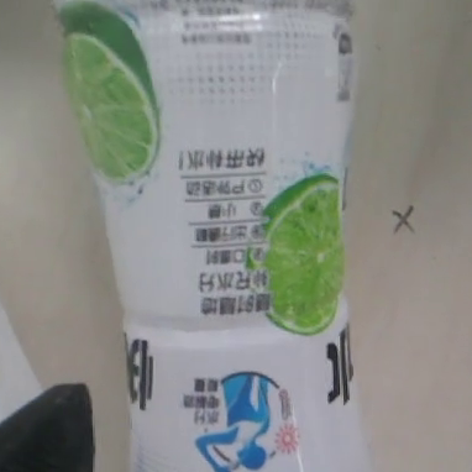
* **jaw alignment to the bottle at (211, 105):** left by 2 cm, up by 6 cm
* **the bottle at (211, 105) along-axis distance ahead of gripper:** 2 cm
